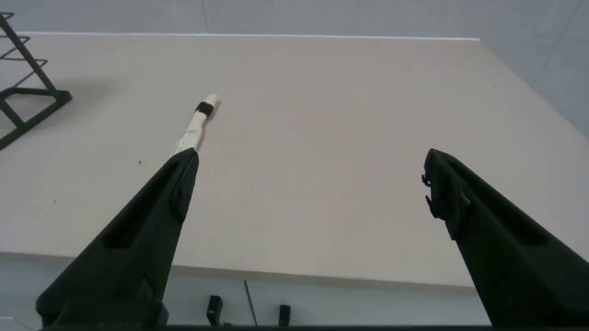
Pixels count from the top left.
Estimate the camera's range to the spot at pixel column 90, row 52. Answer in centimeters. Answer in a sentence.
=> The spot at pixel column 90, row 52 sits about 60.5 centimetres away.
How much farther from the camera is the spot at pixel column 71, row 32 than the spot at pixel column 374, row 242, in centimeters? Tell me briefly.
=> Estimated 42.6 centimetres.
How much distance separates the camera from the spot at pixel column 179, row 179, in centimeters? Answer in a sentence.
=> I'd say 10.0 centimetres.
